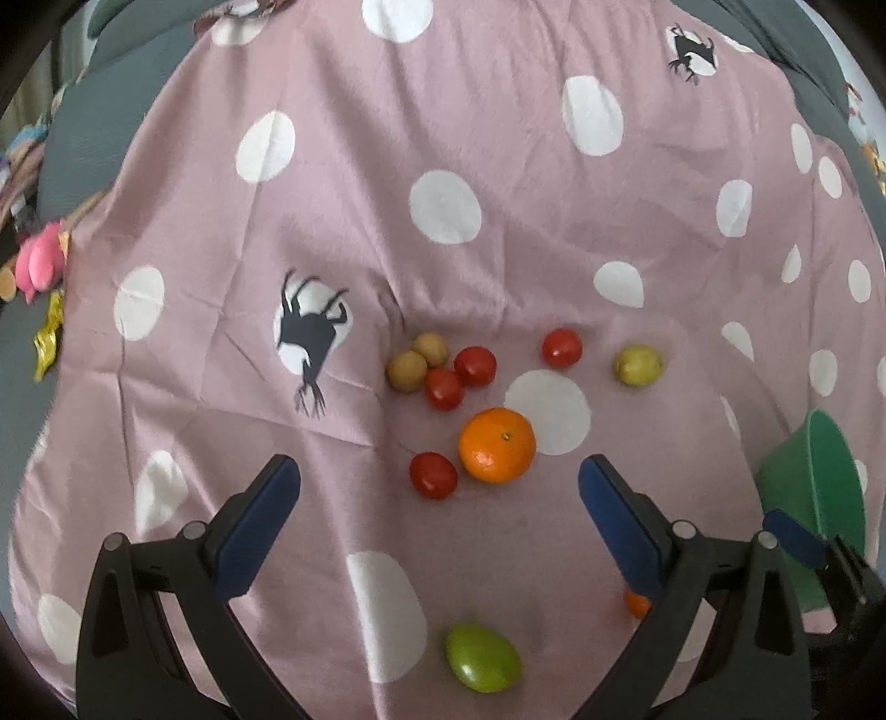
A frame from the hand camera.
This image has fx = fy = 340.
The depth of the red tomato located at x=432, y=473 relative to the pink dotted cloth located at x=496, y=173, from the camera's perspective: closer.
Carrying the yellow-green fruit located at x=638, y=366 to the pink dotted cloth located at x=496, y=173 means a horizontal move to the left in the frame.
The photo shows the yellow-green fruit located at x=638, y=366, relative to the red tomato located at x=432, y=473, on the right.
